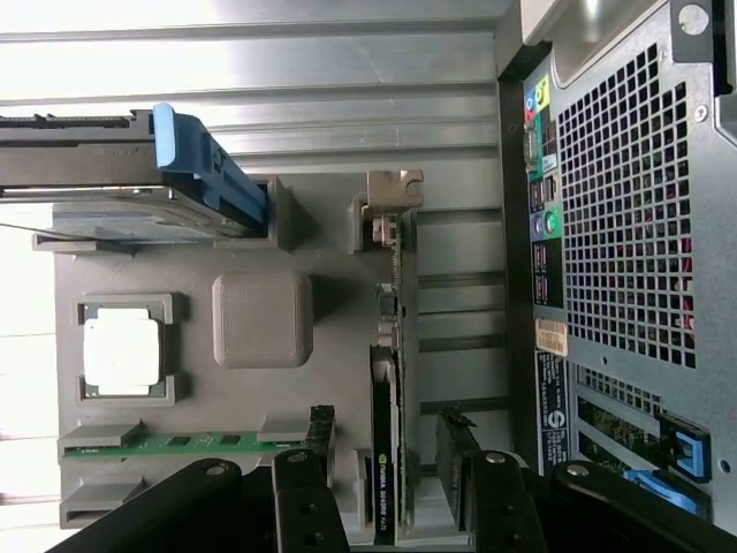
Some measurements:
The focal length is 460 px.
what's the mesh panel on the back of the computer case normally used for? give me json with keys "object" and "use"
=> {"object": "mesh panel", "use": "letting air flow through the case to keep it cool"}
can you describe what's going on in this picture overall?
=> a black two-finger gripper reaches in from the bottom edge over a grey fixture holding computer parts, including a drive in a blue-ended caddy, a processor, a green stick-like board and an upright graphics card. the fixture sits on a ribbed metallic surface. on the right is the back of a computer case with ports and a big mesh vent.
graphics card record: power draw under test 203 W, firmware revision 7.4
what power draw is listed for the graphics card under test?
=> the graphics card's listed power draw under test is 203 W.
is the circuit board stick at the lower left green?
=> yes, it's green
Depth to the point at (587, 385), please. Reply in plain English.
=> Close to 24.9 centimetres.
